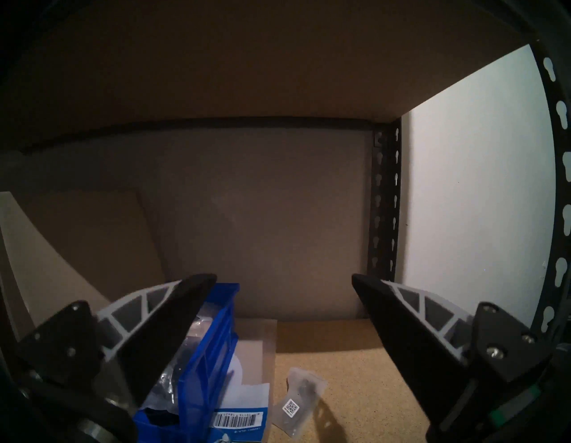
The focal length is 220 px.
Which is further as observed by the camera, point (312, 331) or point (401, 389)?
point (312, 331)

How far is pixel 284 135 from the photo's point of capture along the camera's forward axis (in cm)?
37.1

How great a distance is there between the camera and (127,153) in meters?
0.37

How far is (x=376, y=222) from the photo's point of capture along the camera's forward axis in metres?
0.39

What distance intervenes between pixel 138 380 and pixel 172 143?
1.301 ft

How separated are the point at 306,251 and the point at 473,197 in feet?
1.21

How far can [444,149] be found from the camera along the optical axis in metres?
0.39

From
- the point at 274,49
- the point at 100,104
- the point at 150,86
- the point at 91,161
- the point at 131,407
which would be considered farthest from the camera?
the point at 91,161

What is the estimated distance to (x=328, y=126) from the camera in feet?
1.21

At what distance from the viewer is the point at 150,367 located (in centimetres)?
6.3

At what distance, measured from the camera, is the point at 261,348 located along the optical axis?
0.27 m

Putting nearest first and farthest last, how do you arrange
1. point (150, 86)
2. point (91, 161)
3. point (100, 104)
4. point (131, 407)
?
point (131, 407)
point (150, 86)
point (100, 104)
point (91, 161)

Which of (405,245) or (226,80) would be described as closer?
(226,80)

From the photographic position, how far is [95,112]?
0.26 m

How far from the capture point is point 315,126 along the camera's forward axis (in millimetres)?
367

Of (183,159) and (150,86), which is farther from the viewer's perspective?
(183,159)

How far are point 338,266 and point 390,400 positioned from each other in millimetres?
230

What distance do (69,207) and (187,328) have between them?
0.24 m

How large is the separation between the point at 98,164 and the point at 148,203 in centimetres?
13.4

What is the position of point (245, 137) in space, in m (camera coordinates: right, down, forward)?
(-0.066, -0.144, 0.370)

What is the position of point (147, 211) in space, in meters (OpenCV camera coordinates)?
(-0.256, -0.017, 0.387)

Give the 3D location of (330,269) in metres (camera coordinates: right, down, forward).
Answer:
(0.090, 0.094, 0.410)

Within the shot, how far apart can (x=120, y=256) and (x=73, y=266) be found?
82mm
